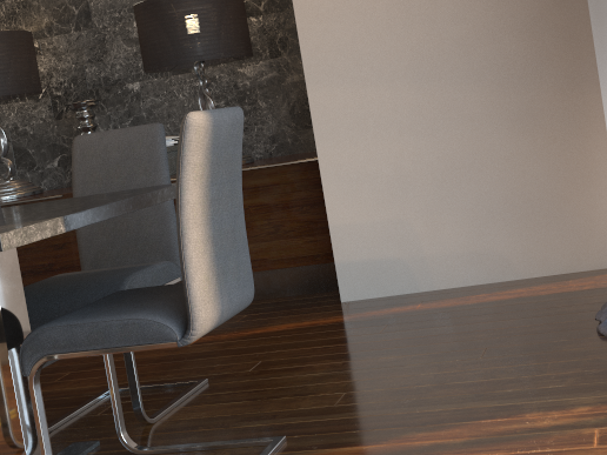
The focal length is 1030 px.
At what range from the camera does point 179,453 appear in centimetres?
310

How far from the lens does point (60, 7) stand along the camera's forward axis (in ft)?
20.4

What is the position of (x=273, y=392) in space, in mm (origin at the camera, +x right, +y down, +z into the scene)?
(-98, 554, 3579)

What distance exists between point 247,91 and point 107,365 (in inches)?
121

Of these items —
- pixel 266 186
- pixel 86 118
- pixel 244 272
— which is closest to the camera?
pixel 244 272

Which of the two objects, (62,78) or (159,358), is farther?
(62,78)

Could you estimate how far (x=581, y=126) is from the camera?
15.0ft

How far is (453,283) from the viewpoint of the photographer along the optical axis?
4.82 m

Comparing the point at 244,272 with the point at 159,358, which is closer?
the point at 244,272

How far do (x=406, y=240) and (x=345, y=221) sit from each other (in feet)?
0.99

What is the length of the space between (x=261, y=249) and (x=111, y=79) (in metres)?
1.62

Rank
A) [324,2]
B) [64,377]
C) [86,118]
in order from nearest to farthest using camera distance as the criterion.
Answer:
1. [64,377]
2. [324,2]
3. [86,118]

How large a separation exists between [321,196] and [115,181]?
155 cm

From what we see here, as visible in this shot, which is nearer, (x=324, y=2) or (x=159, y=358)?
(x=159, y=358)

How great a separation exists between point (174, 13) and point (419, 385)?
2777mm

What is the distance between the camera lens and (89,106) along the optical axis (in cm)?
590

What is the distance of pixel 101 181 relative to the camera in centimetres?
385

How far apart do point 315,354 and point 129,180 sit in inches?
37.8

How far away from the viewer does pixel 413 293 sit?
486cm

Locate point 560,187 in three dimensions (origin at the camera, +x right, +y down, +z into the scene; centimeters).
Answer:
(117, -18, 464)

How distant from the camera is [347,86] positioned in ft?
15.7

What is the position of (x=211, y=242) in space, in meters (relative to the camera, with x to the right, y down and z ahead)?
(-0.23, 0.04, 2.69)

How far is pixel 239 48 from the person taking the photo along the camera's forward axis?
549 centimetres
